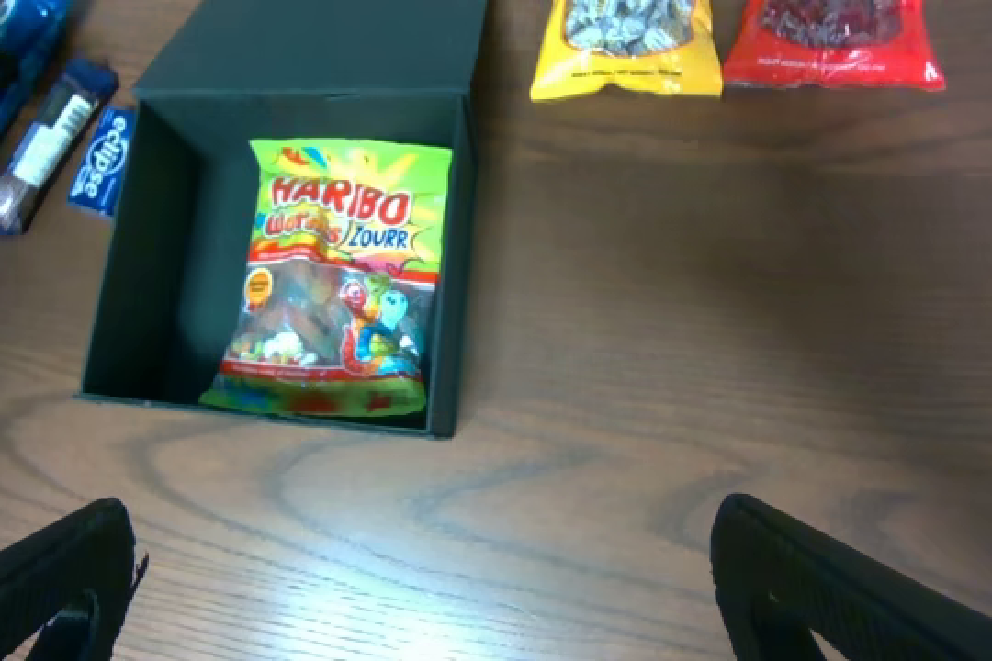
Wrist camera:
### Does pushing the gripper 20 cm ahead make its fingertips overshoot the Haribo packet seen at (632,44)?
nope

### which object is closer to the fingertips, the Haribo bag seen at (812,43) or the box seen at (298,67)? just the name please.
the box

### Which way must the Haribo bag seen at (812,43) move to reach the Haribo packet, left or right?
left

